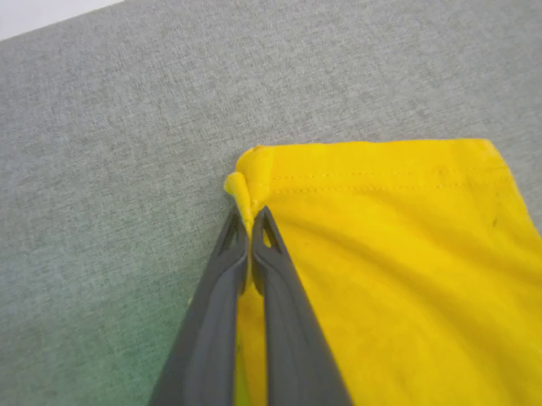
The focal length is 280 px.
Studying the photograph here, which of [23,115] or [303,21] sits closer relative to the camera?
[23,115]

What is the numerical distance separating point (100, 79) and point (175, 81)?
0.030 metres

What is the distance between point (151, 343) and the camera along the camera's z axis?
0.291 ft

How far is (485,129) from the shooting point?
11.9 centimetres

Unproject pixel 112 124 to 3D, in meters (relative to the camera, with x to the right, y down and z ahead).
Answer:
(-0.059, -0.029, 0.096)

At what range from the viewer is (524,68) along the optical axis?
0.126 meters

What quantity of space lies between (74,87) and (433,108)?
0.469ft

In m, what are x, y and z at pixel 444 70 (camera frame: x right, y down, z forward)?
(0.072, -0.056, 0.119)

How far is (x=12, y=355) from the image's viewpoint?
0.082 m

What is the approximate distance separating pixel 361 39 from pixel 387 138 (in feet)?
0.143

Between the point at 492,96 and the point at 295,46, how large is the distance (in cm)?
8.5

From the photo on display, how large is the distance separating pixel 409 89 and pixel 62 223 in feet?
0.467

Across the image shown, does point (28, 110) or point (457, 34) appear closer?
point (28, 110)

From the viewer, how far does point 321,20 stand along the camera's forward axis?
11.6cm

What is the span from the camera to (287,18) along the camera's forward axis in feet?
0.372

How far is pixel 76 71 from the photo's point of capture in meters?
0.097

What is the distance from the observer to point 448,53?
4.76 inches

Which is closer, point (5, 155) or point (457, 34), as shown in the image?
point (5, 155)

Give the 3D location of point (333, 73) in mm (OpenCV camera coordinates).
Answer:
(25, -52, 112)

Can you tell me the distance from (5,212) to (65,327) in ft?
0.152

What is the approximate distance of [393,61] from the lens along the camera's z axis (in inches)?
4.59
